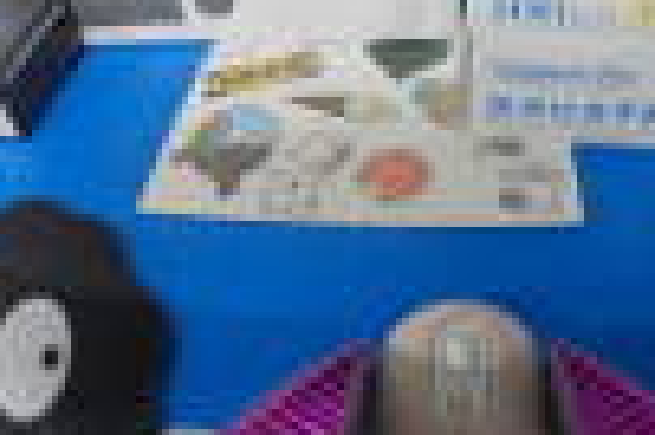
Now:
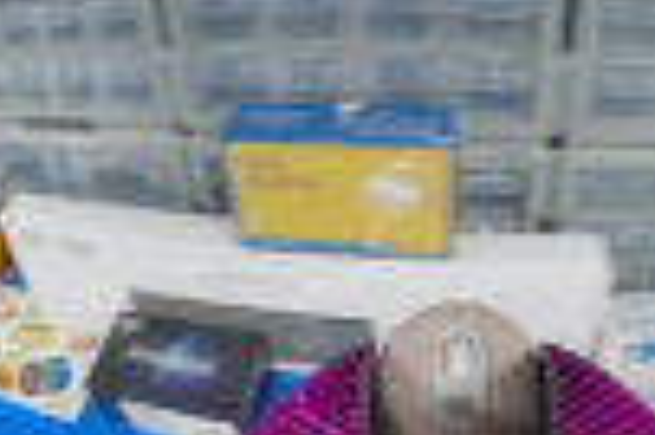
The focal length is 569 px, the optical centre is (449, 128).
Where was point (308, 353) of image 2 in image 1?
[110, 11]
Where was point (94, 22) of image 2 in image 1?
out of view
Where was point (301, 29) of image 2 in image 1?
out of view
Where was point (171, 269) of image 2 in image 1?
out of view
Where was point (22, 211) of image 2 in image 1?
out of view
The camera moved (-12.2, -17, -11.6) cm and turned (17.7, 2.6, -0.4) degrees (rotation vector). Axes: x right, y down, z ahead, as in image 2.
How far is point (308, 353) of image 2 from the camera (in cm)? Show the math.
Same point in image 1: (110, 11)
Lens distortion: too large to triangulate
Depth by eye ≈ 43.7 cm
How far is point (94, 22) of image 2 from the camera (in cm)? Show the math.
Same point in image 1: out of view, so can't triangulate
Depth by eye ≈ 38.3 cm
